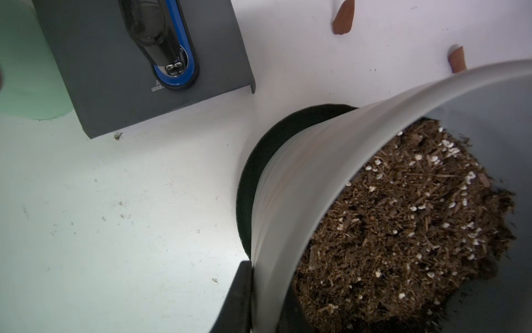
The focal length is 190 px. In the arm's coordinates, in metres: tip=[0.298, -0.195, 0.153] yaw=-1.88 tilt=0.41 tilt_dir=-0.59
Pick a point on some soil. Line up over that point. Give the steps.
Soil: at (412, 234)
Spot straight below the gripper: (250, 200)
Offset right in the image ~ 0.142 m
Offset up in the image ~ -0.014 m
Image right, in the arm's axes = (cos(yaw), sin(yaw)) = (cos(-1.88), sin(-1.88)) = (-0.304, -0.953)
Image up, in the arm's axes = (-sin(yaw), cos(yaw)) = (0.953, -0.304)
Move = offset right * image right + offset up * image up = 0.142 * (-0.304, -0.953) + (-0.014) * (0.953, -0.304) = (-0.057, -0.131) m
Target = tip + move = (0.298, -0.195) + (-0.057, -0.131) = (0.241, -0.326) m
Length of the move = sqrt((-0.057)**2 + (-0.131)**2) = 0.143 m
Lined up to begin with (within 0.02 m)? 0.143 >= 0.02, so no
